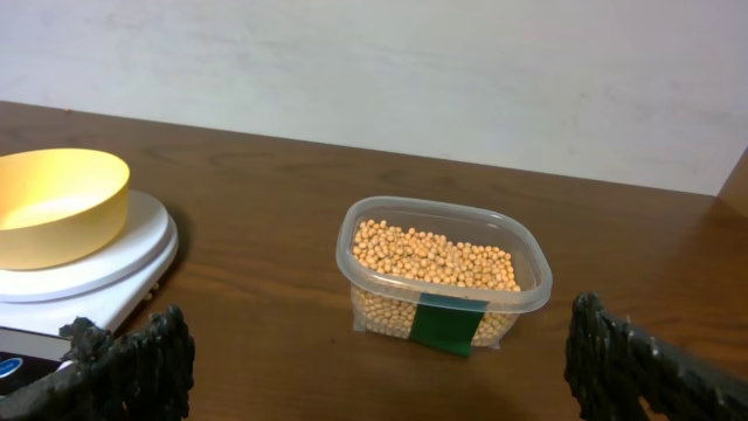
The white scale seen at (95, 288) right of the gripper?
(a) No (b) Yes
(a) No
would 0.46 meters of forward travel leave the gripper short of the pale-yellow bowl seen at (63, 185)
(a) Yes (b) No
(b) No
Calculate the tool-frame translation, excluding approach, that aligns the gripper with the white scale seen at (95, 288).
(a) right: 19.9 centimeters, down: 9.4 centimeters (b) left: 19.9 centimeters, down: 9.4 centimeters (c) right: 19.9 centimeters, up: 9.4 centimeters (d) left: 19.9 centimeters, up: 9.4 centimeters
(b) left: 19.9 centimeters, down: 9.4 centimeters
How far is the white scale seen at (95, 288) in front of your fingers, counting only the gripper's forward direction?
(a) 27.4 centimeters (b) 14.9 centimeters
(b) 14.9 centimeters
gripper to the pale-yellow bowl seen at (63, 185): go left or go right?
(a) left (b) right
(a) left
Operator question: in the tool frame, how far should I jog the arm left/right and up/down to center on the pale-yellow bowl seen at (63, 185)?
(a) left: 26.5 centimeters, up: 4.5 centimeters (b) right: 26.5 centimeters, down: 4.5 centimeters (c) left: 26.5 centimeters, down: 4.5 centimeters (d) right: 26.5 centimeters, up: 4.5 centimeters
(c) left: 26.5 centimeters, down: 4.5 centimeters
